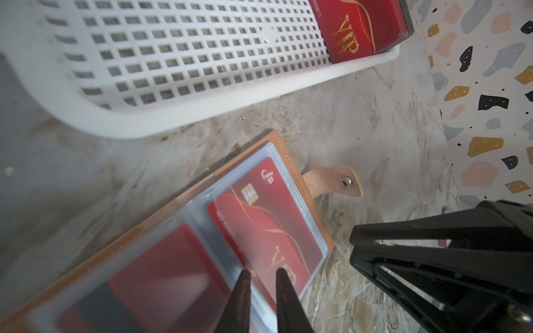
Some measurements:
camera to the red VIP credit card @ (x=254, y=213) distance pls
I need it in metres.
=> About 0.114 metres.
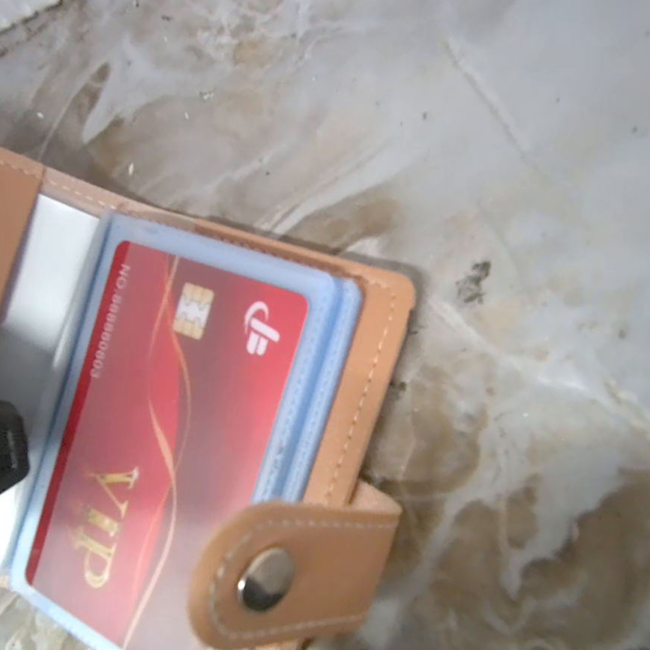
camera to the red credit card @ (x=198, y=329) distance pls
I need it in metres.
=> About 0.111 metres.
